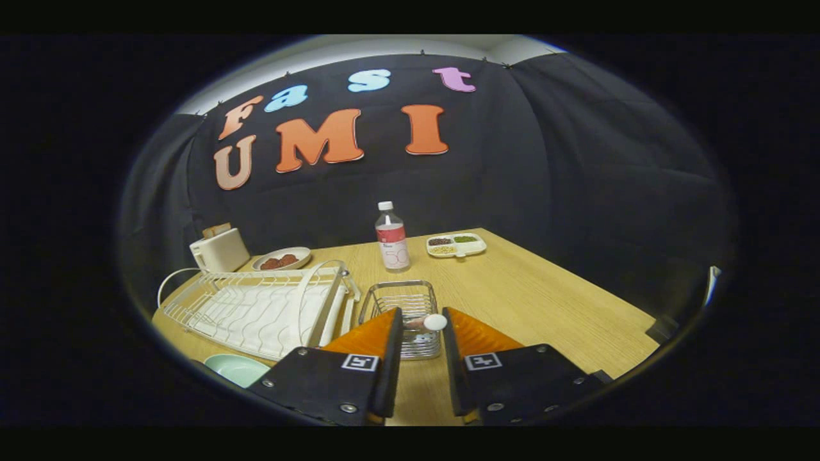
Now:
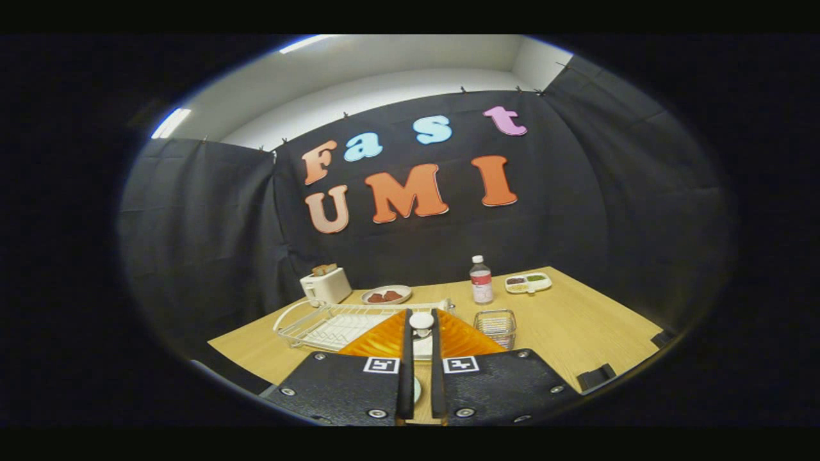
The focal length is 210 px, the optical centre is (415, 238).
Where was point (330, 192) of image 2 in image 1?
[238, 144]
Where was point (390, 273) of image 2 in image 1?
[291, 233]
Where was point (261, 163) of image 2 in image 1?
[189, 126]
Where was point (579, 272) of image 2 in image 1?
[516, 240]
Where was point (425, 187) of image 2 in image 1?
[341, 132]
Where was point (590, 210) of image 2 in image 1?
[535, 173]
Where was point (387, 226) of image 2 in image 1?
[292, 177]
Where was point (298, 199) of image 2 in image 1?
[208, 156]
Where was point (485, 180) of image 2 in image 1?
[413, 128]
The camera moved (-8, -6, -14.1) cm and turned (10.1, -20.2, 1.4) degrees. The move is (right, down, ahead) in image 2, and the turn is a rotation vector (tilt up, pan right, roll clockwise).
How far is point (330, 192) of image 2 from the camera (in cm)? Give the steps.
Same point in image 1: (238, 144)
Lens distortion: too large to triangulate
Depth ≈ 98.1 cm
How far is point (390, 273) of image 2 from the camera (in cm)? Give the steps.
Same point in image 1: (291, 233)
Lens distortion: too large to triangulate
Depth ≈ 97.1 cm
